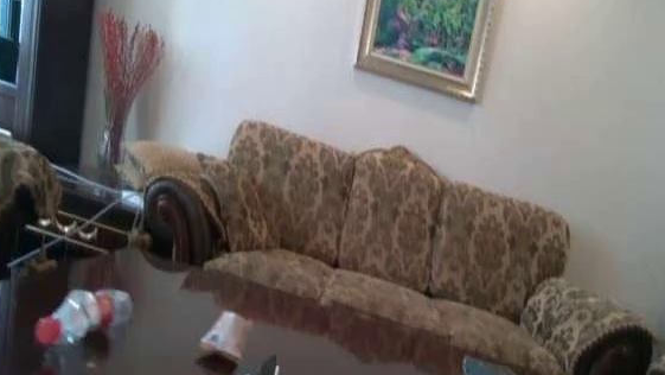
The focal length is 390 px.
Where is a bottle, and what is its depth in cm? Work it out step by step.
Position in the image: (85, 310)
Edge pixels: (36, 332), (128, 294)
Size in pixels = √((128 − 36)² + (332 − 294)²) = 100 px
Physical size ≈ 17.3 cm
Depth = focal length × physical size ÷ size in pixels = 390 × 17.3 ÷ 100 = 67.5 cm
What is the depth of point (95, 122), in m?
2.617
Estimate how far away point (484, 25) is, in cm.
241.0
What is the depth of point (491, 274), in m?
2.166
